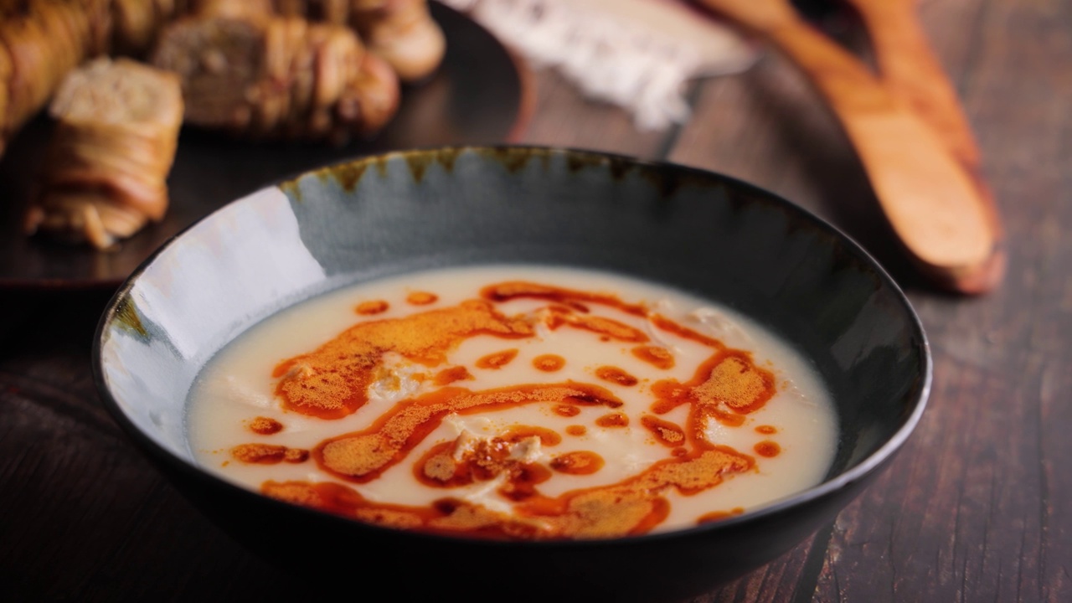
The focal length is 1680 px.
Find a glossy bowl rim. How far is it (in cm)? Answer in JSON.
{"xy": [696, 530], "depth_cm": 35.0}
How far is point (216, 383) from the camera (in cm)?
44.7
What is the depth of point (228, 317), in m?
0.466
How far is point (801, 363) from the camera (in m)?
0.467
